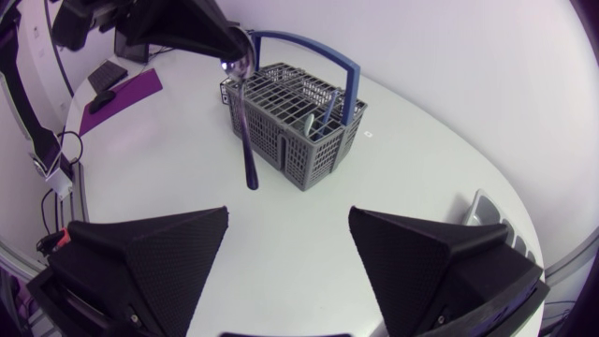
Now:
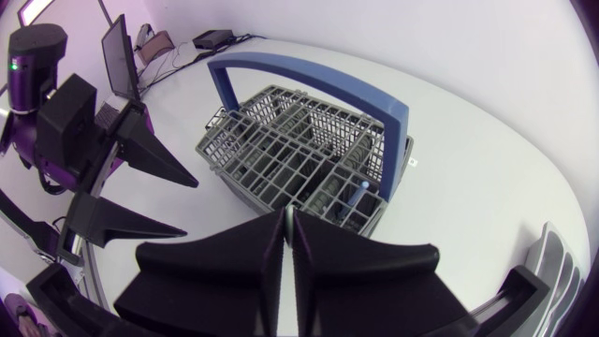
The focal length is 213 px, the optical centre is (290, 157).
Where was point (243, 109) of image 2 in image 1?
[261, 70]
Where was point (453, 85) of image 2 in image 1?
[411, 97]
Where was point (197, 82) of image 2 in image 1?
[205, 58]
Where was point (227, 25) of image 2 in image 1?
[238, 19]
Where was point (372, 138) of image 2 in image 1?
[341, 98]
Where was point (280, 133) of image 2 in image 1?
[285, 86]
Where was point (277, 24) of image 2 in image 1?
[281, 28]
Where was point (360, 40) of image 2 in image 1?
[345, 53]
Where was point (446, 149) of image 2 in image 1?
[395, 134]
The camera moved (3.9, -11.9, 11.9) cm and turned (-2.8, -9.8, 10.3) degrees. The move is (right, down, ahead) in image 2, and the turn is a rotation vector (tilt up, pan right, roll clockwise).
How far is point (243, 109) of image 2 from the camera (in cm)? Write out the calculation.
Same point in image 1: (261, 70)
Lens distortion: too large to triangulate
Depth ≈ 27.5 cm
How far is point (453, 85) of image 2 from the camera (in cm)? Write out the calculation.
Same point in image 1: (411, 97)
Lens distortion: too large to triangulate
Depth ≈ 39.0 cm
